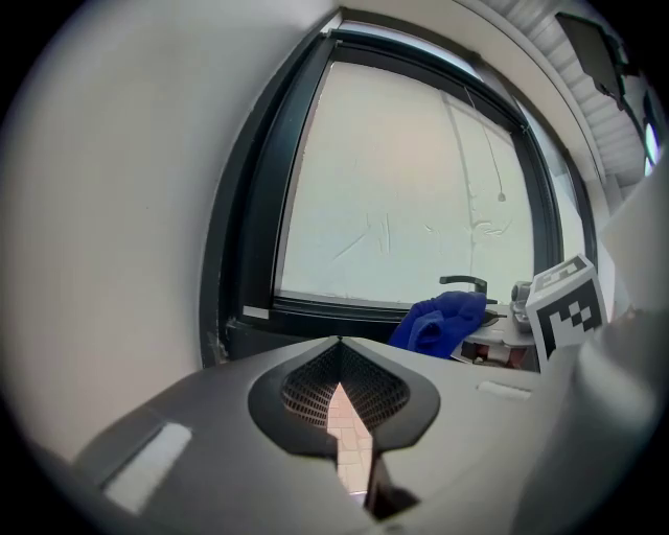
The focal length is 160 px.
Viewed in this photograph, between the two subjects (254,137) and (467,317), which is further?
(254,137)

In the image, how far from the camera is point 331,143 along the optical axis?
28.8 cm

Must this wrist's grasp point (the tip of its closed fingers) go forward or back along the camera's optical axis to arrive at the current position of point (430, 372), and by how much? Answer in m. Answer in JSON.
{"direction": "back", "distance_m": 0.051}

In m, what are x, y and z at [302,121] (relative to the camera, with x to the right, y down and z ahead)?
(-0.054, -0.222, 0.194)

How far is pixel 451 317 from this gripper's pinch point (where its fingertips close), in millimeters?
121

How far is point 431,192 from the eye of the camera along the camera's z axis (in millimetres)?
303

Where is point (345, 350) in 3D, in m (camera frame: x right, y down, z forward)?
(0.005, 0.057, 0.097)

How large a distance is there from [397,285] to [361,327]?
0.443 feet

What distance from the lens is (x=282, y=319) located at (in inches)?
7.31

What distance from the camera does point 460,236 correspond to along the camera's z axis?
0.307 metres

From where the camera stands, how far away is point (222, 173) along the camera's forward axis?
17.4cm

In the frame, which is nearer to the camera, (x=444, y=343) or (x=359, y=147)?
(x=444, y=343)

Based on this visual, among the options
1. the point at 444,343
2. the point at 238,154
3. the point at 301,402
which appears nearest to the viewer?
the point at 301,402

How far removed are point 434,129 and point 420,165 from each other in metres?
0.165

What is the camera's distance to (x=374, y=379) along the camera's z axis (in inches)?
2.85

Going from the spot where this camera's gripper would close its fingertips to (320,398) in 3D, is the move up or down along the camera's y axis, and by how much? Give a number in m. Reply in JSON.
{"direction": "down", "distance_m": 0.032}

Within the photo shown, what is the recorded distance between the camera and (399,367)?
0.067 metres

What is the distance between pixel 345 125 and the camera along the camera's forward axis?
292mm

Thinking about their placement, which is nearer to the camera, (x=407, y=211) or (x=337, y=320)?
(x=337, y=320)

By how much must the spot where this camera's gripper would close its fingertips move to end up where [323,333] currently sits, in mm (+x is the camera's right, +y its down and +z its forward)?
(-26, 35, 80)

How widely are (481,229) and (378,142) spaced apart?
33.0 cm

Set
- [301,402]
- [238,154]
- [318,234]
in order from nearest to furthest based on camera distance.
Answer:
[301,402] < [238,154] < [318,234]

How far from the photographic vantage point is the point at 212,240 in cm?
17.2

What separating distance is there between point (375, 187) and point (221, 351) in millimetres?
381

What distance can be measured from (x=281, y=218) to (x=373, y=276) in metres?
0.186

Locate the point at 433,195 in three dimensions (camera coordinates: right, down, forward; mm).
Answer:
(212, -152, 303)

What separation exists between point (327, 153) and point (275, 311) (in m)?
0.313
